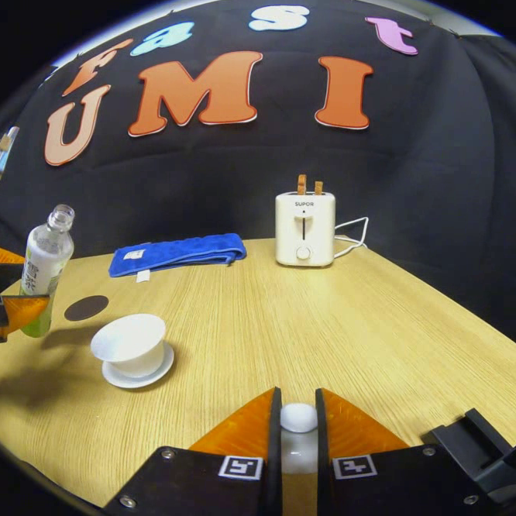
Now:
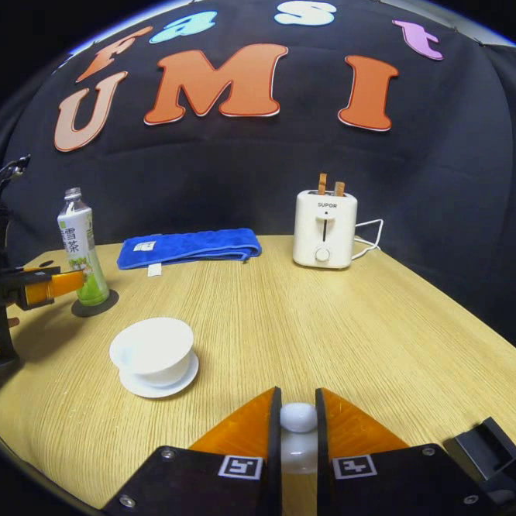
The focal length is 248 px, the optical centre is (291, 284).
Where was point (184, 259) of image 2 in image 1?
[171, 265]
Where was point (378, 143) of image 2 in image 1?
[357, 142]
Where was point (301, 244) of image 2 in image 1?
[281, 244]
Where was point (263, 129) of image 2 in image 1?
[243, 134]
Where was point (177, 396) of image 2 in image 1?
[151, 387]
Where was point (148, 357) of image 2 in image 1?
[122, 349]
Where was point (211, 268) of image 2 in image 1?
[196, 272]
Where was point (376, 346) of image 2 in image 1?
[352, 338]
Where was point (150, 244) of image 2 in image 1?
[139, 252]
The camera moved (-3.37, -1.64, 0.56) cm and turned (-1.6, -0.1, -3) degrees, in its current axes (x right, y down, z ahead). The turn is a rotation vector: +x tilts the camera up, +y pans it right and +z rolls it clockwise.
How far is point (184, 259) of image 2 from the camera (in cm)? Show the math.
Same point in image 1: (171, 265)
Lens distortion: too large to triangulate
Depth ≈ 54.1 cm
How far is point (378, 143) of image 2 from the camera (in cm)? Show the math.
Same point in image 1: (357, 142)
Lens distortion: too large to triangulate
Depth ≈ 59.1 cm
